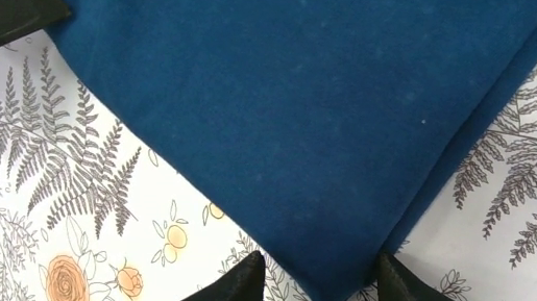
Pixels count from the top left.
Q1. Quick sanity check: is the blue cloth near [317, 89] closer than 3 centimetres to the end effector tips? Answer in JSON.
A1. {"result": false}

